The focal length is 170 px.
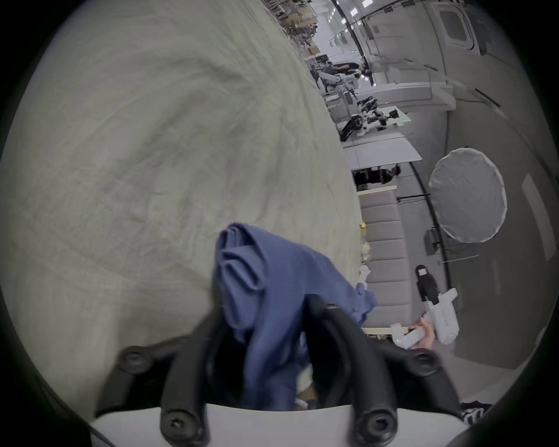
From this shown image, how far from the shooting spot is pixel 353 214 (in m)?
0.85

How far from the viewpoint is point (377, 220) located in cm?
119.1

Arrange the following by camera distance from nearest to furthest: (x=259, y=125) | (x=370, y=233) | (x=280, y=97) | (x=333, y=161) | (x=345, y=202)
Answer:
1. (x=259, y=125)
2. (x=280, y=97)
3. (x=333, y=161)
4. (x=345, y=202)
5. (x=370, y=233)

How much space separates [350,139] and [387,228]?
3231mm

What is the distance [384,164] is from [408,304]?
250.5cm

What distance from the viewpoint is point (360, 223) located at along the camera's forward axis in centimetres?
110.9

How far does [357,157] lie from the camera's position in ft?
9.65

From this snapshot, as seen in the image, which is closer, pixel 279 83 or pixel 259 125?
pixel 259 125

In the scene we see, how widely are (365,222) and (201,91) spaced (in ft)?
4.51

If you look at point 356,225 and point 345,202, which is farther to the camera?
point 356,225

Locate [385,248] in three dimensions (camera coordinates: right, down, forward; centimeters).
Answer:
(77.7, 18.3, 105.6)

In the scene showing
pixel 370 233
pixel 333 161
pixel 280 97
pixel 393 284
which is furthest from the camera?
pixel 370 233

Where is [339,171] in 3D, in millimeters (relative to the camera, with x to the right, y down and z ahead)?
(248, -219, 643)

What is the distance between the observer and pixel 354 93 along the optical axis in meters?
2.75

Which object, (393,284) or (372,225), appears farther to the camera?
(372,225)

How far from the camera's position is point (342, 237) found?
48.2cm

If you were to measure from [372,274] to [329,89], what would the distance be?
4.14 m

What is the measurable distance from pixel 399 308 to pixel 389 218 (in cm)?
68.5

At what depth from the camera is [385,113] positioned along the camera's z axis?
204.5 centimetres

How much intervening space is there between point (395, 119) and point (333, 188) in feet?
13.79

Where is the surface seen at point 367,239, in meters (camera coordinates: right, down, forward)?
(0.677, 0.121, 1.162)

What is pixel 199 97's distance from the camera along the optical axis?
0.318ft

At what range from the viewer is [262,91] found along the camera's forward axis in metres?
0.18
